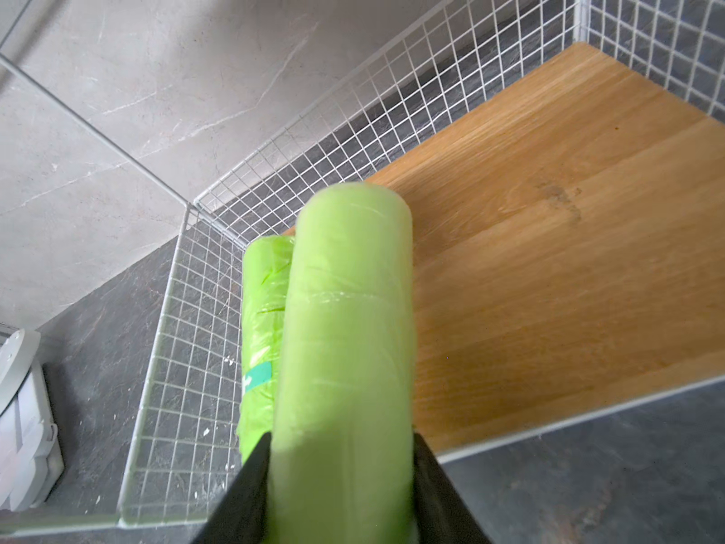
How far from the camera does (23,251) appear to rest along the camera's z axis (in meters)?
0.445

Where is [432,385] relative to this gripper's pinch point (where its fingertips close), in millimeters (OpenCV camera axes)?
(40, 3, 63)

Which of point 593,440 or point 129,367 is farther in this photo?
point 129,367

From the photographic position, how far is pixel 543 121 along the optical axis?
191 millimetres

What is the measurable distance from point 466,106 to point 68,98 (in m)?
0.388

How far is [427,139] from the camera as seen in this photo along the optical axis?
235 mm

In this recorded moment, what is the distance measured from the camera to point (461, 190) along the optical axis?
200 mm

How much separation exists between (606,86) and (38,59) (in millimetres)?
459

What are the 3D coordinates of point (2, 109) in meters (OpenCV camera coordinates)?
(-0.374, -0.158, 0.293)

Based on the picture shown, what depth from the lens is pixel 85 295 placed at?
496 millimetres

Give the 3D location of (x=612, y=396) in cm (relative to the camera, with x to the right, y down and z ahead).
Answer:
(9.7, 4.5, 12.5)

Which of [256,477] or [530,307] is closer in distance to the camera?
[256,477]

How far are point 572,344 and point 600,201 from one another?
6.9 centimetres

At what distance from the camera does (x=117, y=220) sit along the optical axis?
0.418 meters

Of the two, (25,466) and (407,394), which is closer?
(407,394)

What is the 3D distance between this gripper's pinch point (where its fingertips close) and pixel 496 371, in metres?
0.086

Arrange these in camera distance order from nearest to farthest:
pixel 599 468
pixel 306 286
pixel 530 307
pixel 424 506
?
pixel 424 506 → pixel 306 286 → pixel 599 468 → pixel 530 307

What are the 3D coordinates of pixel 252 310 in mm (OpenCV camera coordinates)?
(-66, 21, 177)

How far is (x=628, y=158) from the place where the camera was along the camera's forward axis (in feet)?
0.518

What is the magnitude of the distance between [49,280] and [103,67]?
42.1 cm

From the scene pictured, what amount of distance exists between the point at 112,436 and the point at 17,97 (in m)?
0.333

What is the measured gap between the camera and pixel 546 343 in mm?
142

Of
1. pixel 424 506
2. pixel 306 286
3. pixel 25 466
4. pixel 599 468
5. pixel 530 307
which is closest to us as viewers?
pixel 424 506

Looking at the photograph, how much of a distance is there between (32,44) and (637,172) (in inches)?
18.41

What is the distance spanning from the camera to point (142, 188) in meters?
0.378

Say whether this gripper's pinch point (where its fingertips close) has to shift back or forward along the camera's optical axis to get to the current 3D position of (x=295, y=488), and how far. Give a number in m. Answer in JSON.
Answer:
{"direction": "back", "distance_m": 0.026}

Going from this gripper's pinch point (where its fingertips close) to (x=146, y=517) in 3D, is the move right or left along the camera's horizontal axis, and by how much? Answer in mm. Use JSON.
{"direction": "left", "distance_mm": 93}
